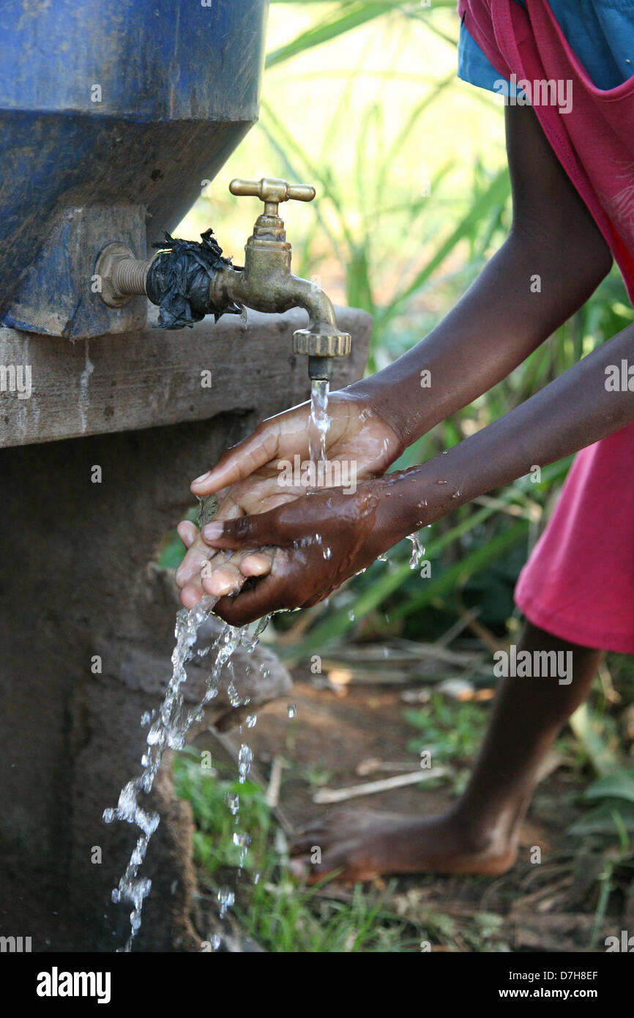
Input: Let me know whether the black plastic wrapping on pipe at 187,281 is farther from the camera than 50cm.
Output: Yes.
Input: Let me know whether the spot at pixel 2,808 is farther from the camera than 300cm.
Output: No.
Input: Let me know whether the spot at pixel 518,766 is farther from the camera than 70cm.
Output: Yes.
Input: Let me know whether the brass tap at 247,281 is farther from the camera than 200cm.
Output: No.
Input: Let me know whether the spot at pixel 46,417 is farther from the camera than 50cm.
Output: Yes.
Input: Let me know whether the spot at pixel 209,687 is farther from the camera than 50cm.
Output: Yes.
